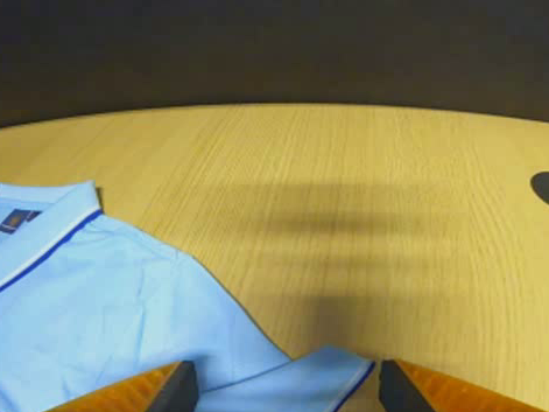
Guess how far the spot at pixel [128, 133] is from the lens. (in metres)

0.364 m.

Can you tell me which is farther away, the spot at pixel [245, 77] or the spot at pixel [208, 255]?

The spot at pixel [245, 77].

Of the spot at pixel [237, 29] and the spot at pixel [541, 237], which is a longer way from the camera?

The spot at pixel [237, 29].

